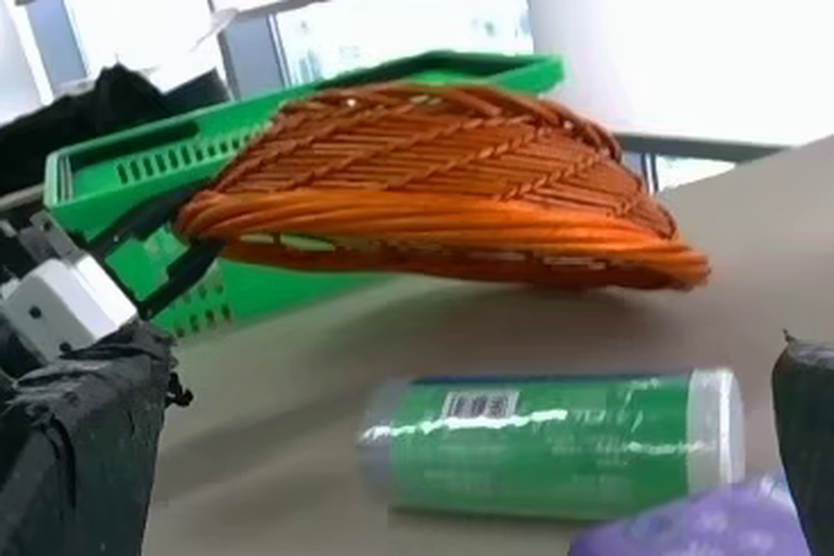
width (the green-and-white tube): 5.0 cm
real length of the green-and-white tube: 13.9 cm
